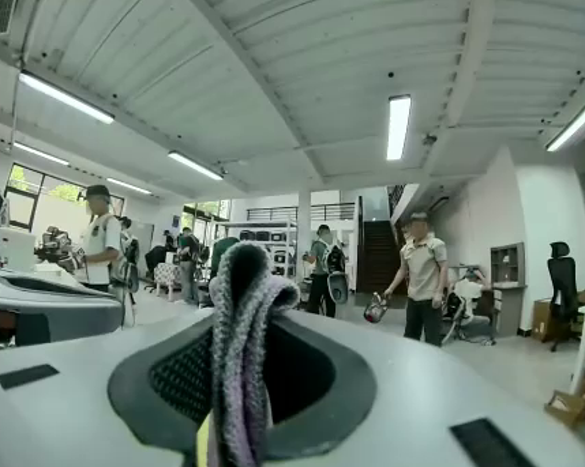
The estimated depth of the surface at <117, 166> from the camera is 329.3 centimeters.
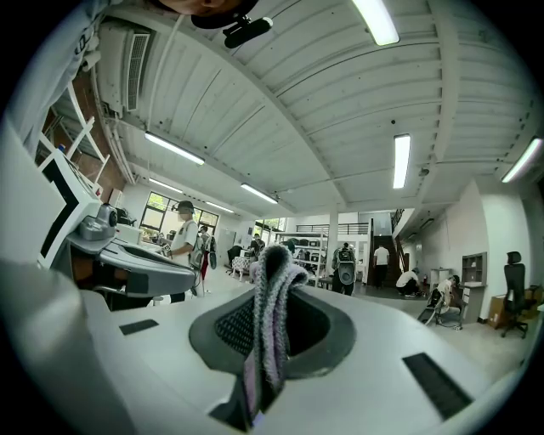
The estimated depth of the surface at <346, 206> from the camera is 366.9 centimeters.
